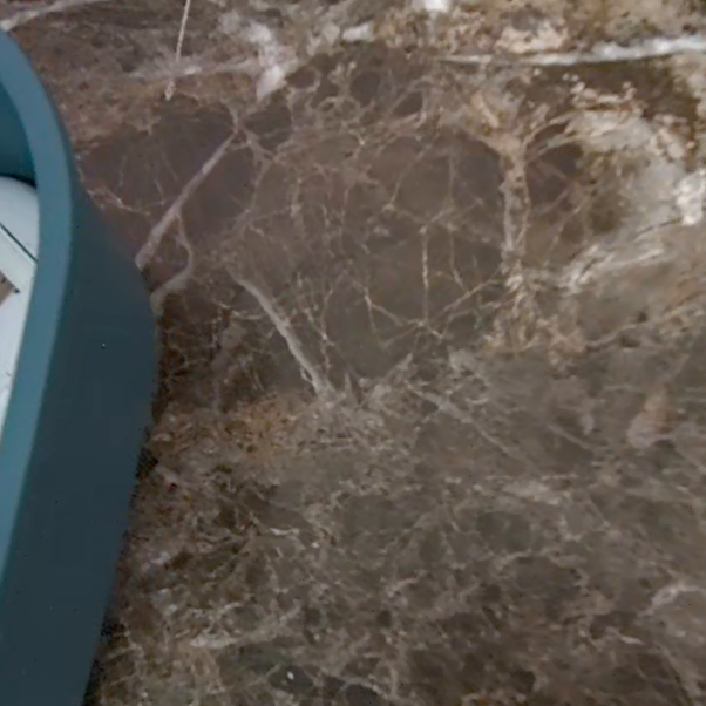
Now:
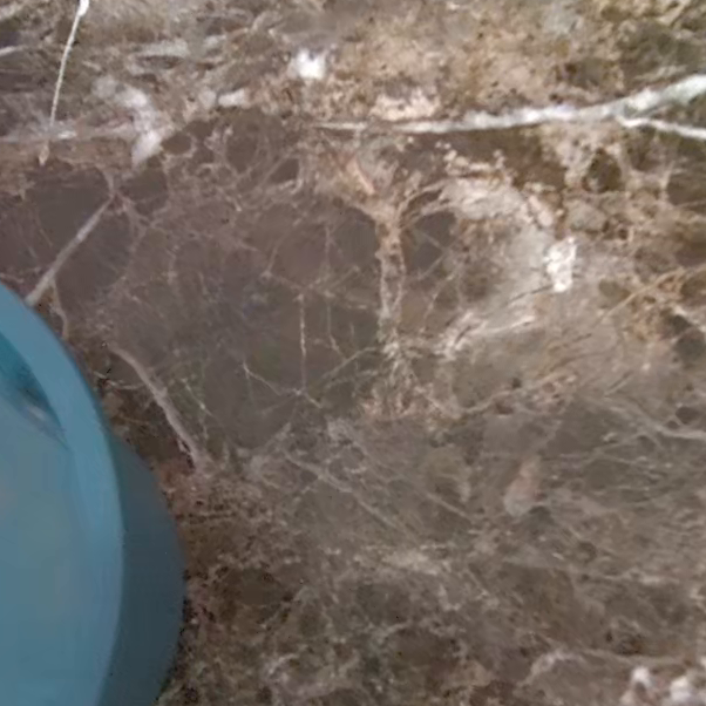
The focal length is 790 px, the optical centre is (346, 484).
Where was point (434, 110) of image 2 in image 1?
[562, 42]
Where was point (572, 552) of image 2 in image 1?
[698, 486]
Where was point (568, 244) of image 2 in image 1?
[698, 177]
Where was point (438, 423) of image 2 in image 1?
[561, 356]
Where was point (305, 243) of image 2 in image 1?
[428, 176]
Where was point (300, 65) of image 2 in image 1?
out of view
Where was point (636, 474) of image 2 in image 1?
out of view
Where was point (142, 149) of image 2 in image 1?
[266, 84]
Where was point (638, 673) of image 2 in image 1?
out of view
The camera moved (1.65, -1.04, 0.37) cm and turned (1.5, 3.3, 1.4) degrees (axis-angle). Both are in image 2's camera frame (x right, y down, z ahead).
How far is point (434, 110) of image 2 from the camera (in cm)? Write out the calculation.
In image 1: (562, 42)
Lens distortion: small, but non-square pixels can throw off triangulation
Depth by eye ~ 18.7 cm
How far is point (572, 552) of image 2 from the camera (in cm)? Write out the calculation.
In image 1: (698, 486)
Lens distortion: small
With the camera's turn undone = (698, 486) rotated by (-1.5, -3.3, -1.4) degrees = (645, 499)
Disparity in x = 645 - 572 = 73 px
Pixels from centre = 645 - 346 = 299 px
Depth = (focal length * move right - pixels from centre * move ahead) / disparity = (790 * 1.65 - 299 * 0.37) / 73 = (1303.5 - 110.63) / 73 = 1192.87 / 73 = 16.3 cm
